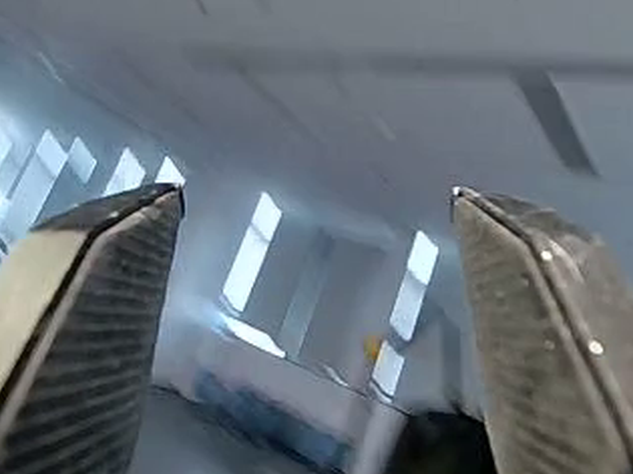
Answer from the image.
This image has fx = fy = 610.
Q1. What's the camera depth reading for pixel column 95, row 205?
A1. 8.1cm

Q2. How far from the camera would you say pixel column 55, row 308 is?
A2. 6.4cm

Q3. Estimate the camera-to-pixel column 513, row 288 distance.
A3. 7.2cm

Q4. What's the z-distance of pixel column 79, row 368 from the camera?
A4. 6.7cm

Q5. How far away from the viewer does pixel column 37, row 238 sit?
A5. 7.3cm

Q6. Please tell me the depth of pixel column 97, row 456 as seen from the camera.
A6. 7.2cm

